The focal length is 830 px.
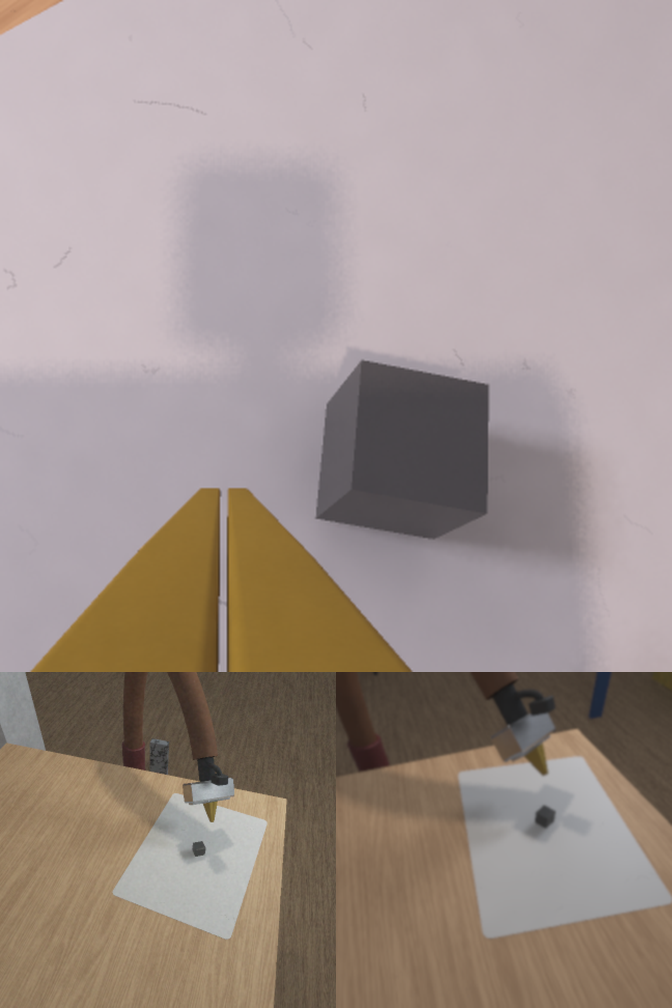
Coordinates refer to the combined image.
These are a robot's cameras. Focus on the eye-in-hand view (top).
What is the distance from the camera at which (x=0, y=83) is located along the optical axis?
226mm

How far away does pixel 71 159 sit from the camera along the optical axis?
222 mm

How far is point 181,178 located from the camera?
0.750 ft

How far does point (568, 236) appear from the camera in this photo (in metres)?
0.256

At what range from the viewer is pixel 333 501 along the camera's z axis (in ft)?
0.608

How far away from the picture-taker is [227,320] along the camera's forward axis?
0.215 metres

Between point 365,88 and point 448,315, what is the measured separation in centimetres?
7.8

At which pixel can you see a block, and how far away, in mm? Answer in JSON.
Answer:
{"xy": [405, 453], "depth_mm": 180}

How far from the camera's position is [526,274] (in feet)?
0.808

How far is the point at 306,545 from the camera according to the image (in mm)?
196

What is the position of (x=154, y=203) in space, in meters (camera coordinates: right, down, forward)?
(-0.050, -0.036, 0.223)

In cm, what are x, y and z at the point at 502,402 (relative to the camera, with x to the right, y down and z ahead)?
(4.4, 1.8, 22.7)

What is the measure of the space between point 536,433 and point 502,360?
2.2cm
